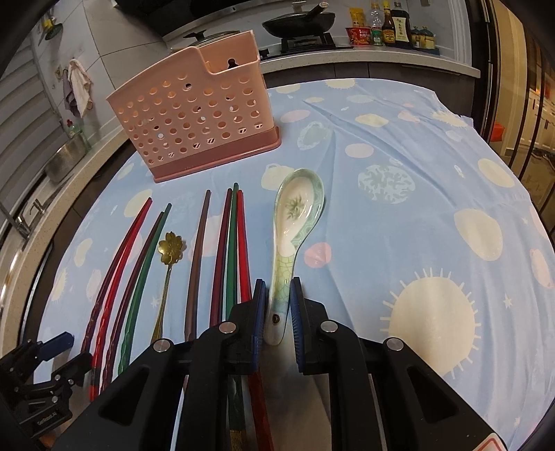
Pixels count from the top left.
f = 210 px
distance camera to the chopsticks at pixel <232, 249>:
15 cm
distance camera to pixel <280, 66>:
53 cm
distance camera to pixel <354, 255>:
13 cm
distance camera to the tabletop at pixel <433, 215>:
13 cm
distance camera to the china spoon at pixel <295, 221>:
15 cm
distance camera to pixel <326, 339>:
7 cm
